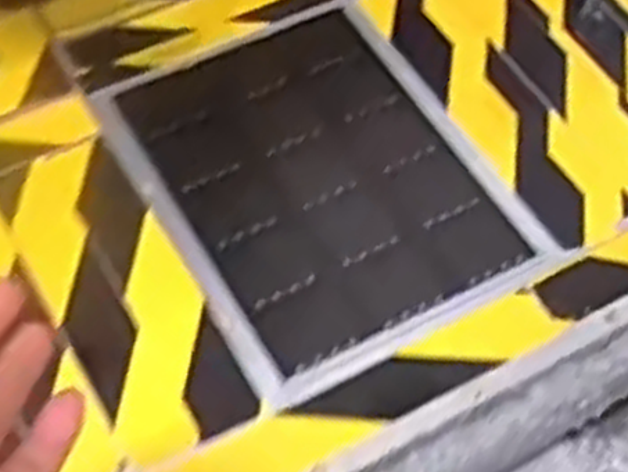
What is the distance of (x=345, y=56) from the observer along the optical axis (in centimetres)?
78.0

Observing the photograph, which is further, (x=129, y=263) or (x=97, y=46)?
(x=97, y=46)

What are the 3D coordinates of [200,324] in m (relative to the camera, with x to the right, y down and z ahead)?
(-0.065, 0.052, 0.653)

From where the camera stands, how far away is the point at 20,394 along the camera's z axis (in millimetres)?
411

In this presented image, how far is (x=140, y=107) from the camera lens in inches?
30.31

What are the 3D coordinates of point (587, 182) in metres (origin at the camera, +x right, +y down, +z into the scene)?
(0.176, -0.035, 0.692)

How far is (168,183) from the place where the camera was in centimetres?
72.4

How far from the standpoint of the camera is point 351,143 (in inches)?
28.88

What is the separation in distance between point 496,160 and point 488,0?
149mm

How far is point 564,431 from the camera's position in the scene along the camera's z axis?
620 mm

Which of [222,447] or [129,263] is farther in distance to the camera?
[129,263]

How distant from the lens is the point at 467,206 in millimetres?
692

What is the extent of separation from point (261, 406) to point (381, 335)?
8.1 cm

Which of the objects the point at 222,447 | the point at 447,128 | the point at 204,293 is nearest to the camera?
the point at 222,447

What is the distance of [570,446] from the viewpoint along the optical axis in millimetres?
637

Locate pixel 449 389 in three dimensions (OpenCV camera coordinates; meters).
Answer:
(0.077, 0.087, 0.614)

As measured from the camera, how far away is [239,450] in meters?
0.605

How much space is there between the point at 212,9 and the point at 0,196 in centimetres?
20.6

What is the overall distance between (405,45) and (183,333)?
273mm

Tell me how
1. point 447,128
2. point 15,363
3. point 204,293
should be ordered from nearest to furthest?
point 15,363 → point 204,293 → point 447,128

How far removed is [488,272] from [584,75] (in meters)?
0.181

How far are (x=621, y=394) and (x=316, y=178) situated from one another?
0.782 ft

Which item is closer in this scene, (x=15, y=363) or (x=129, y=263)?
(x=15, y=363)
